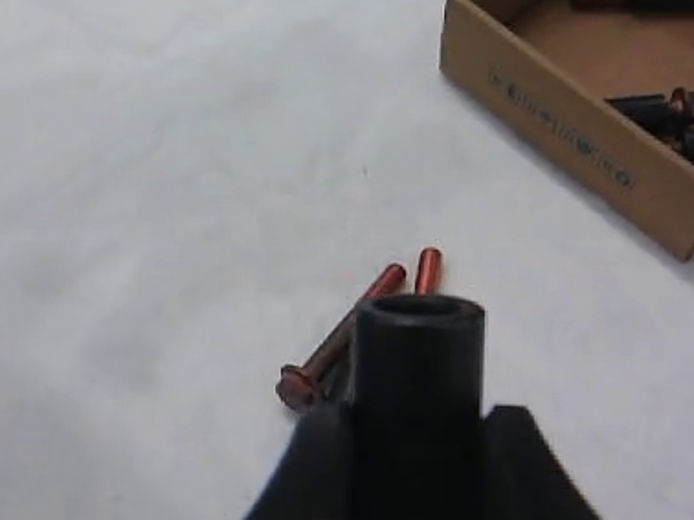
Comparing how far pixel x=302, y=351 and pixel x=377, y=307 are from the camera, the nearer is pixel x=377, y=307.
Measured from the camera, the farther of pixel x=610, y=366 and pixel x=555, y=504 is pixel x=610, y=366.
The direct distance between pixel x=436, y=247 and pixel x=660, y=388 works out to 104 mm.
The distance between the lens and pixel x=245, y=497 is 330 mm.
